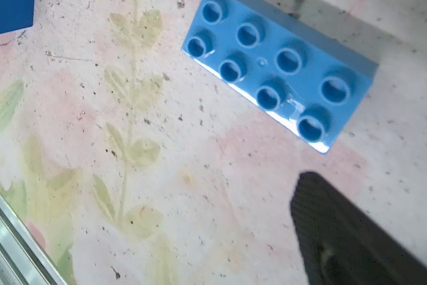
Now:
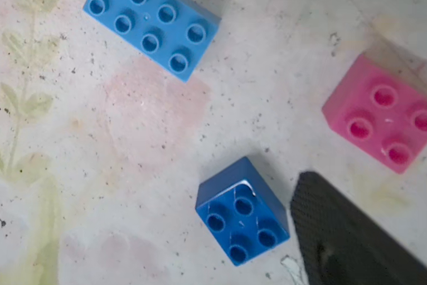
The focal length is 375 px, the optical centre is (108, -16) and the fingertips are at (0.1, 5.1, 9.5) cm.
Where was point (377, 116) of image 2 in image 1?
out of view
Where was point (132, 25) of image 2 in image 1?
[243, 73]
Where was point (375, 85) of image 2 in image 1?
out of view
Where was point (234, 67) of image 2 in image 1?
[406, 135]
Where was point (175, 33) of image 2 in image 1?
[304, 87]
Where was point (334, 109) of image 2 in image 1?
out of view
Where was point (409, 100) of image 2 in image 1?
out of view
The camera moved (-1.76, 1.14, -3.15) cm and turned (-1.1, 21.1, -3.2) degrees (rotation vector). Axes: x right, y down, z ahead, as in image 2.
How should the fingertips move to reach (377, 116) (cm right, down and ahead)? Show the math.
Match in image 1: out of view, so can't triangulate
Estimated depth ≈ 15.7 cm
Right of the camera ≈ 11.3 cm
Down from the camera ≈ 5.2 cm
Offset = (right, down, depth) − fingertips = (11.3, 5.2, 15.7) − (0.1, 5.1, 9.5) = (11.2, 0.1, 6.2) cm
Between the fingers? no
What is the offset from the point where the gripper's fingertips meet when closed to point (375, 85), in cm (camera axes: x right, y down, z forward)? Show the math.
Match in image 1: out of view, so can't triangulate
Estimated depth ≈ 15.3 cm
Right of the camera ≈ 10.9 cm
Down from the camera ≈ 3.9 cm
Offset = (right, down, depth) − fingertips = (10.9, 3.9, 15.3) − (0.1, 5.1, 9.5) = (10.8, -1.2, 5.8) cm
Between the fingers? no
